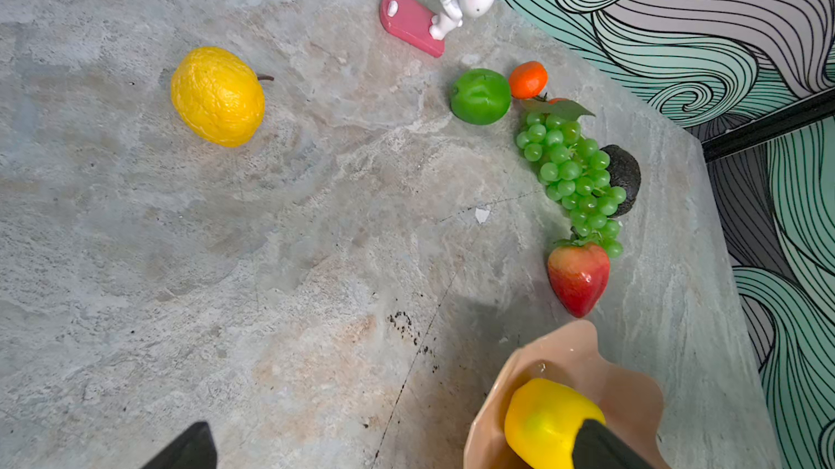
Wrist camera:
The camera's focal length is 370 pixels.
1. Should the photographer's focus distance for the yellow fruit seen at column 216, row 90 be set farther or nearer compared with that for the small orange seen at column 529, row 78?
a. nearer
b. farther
a. nearer
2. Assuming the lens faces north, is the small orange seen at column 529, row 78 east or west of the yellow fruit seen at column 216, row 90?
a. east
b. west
a. east
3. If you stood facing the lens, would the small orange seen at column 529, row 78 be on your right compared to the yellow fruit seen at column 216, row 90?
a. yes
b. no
b. no
